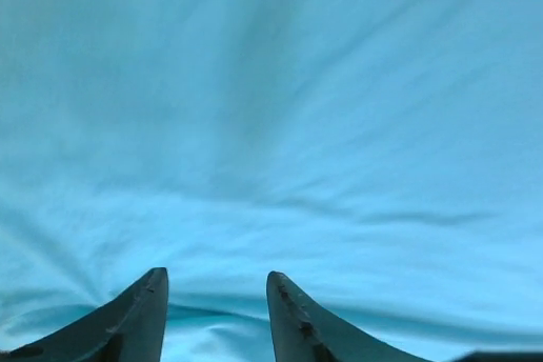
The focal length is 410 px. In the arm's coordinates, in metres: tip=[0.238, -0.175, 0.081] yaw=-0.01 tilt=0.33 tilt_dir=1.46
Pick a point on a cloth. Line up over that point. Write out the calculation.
Cloth: pixel (343, 131)
Going straight down, the gripper lands at: (214, 198)
Error right in the image ~ 0.059 m
Error up in the image ~ 0.036 m
Image right, in the arm's axes = (cos(yaw), sin(yaw)) = (cos(-0.01), sin(-0.01)) = (1.000, -0.010)
Image up, in the arm's axes = (-sin(yaw), cos(yaw)) = (0.010, 1.000)
Move = error right * image right + error up * image up = 0.059 * (1.000, -0.010) + 0.036 * (0.010, 1.000) = (0.059, 0.035) m
Goal = tip + move = (0.238, -0.175) + (0.059, 0.035) = (0.297, -0.140) m
Distance to move = sqrt(0.059**2 + 0.035**2) = 0.069 m
Lined up already (within 0.02 m)? 0.069 >= 0.02, so no
